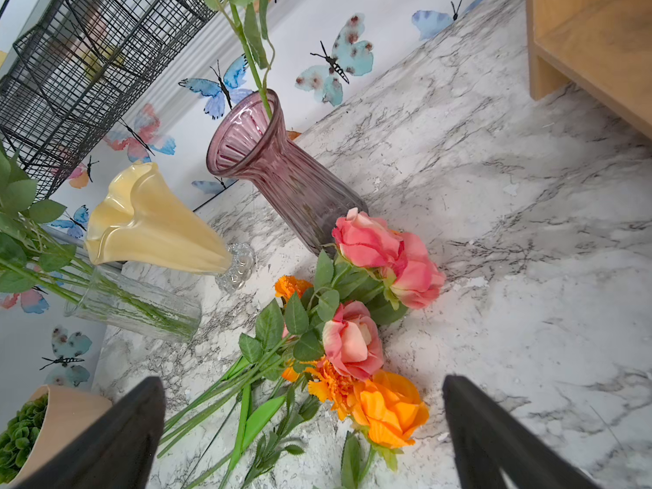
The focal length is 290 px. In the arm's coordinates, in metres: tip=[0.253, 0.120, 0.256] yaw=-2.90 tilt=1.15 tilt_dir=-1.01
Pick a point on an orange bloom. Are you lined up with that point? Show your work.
Orange bloom: pixel (388, 406)
Where the gripper would land if lowered vertically: (457, 425)
Error right in the image ~ -0.044 m
Error up in the image ~ 0.013 m
Image right, in the arm's axes = (cos(yaw), sin(yaw)) = (cos(-2.90), sin(-2.90)) = (-0.971, -0.239)
Image up, in the arm's axes = (-sin(yaw), cos(yaw)) = (0.239, -0.971)
Move = error right * image right + error up * image up = -0.044 * (-0.971, -0.239) + 0.013 * (0.239, -0.971) = (0.046, -0.002) m
Goal = tip + move = (0.253, 0.120) + (0.046, -0.002) = (0.299, 0.118) m
Distance to move = sqrt(0.046**2 + (-0.002)**2) = 0.046 m
Lined up (within 0.02 m)? 0.046 >= 0.02, so no
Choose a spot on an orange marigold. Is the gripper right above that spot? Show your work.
Orange marigold: pixel (333, 386)
Where the gripper would land if lowered vertically: (457, 425)
Error right in the image ~ -0.096 m
Error up in the image ~ 0.031 m
Image right, in the arm's axes = (cos(yaw), sin(yaw)) = (cos(-2.90), sin(-2.90)) = (-0.971, -0.239)
Image up, in the arm's axes = (-sin(yaw), cos(yaw)) = (0.239, -0.971)
Move = error right * image right + error up * image up = -0.096 * (-0.971, -0.239) + 0.031 * (0.239, -0.971) = (0.101, -0.007) m
Goal = tip + move = (0.253, 0.120) + (0.101, -0.007) = (0.354, 0.113) m
Distance to move = sqrt(0.101**2 + (-0.007)**2) = 0.101 m
Lined up (within 0.02 m)? 0.101 >= 0.02, so no
